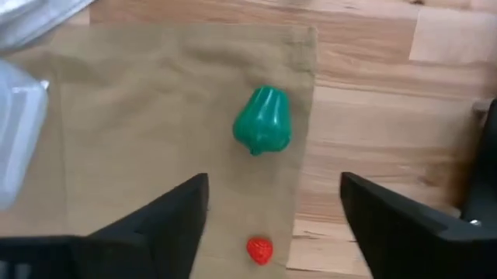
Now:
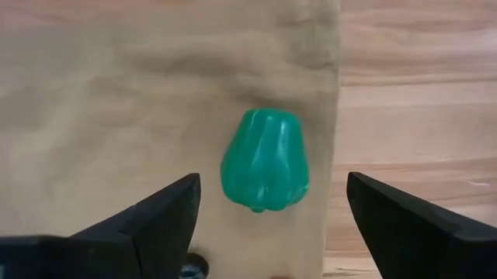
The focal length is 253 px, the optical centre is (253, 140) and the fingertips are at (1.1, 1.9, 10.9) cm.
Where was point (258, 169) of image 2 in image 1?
[259, 122]
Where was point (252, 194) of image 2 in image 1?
[253, 135]
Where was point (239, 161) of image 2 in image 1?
[247, 117]
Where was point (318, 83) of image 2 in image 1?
[301, 81]
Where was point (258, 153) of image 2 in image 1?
[260, 113]
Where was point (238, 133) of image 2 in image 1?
[248, 104]
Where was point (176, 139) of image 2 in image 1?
[204, 105]
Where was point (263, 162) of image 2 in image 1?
[263, 119]
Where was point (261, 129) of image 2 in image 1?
[264, 98]
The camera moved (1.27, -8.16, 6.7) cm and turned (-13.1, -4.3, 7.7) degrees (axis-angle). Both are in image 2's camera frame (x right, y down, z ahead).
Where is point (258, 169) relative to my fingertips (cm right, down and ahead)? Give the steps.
In image 1: (259, 122)
Lens distortion: small
Without the rotation = (259, 122) rotated by (13.1, 4.3, -7.7) degrees = (272, 60)
Shift in y = 60 - 169 = -109 px
Pixels from centre = 60 - 140 = -80 px
Depth = (focal length * move down - pixels from centre * move ahead) / shift = (253 * (-8.16) - (-80) * 6.7) / (-109) = (-2064.48 - (-536)) / (-109) = -1528.48 / (-109) = 14.0 cm
Right of the camera = (x - centre x) * depth / focal length = (258 - 253) * 14.0 / 253 = 0.3 cm
Down from the camera = (y - centre y) * depth / focal length = (169 - 140) * 14.0 / 253 = 1.6 cm
From the fingertips = (right, down, depth) - fingertips = (0.3, 1.6, 14.0) - (1.1, 1.9, 10.9) = (-0.8, -0.3, 3.1) cm
Would the fingertips close on that exact spot? no
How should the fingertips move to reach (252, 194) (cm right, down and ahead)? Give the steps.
In image 1: (253, 135)
Lens distortion: small
Without the rotation = (253, 135) rotated by (13.1, 4.3, -7.7) degrees = (268, 75)
Shift in y = 75 - 194 = -119 px
Pixels from centre = 75 - 140 = -65 px
Depth = (focal length * move down - pixels from centre * move ahead) / shift = (253 * (-8.16) - (-65) * 6.7) / (-119) = (-2064.48 - (-435.5)) / (-119) = -1628.98 / (-119) = 13.7 cm
Right of the camera = (x - centre x) * depth / focal length = (252 - 253) * 13.7 / 253 = -0.1 cm
Down from the camera = (y - centre y) * depth / focal length = (194 - 140) * 13.7 / 253 = 2.9 cm
From the fingertips = (right, down, depth) - fingertips = (-0.1, 2.9, 13.7) - (1.1, 1.9, 10.9) = (-1.2, 1.0, 2.8) cm
Would the fingertips close on that exact spot? no
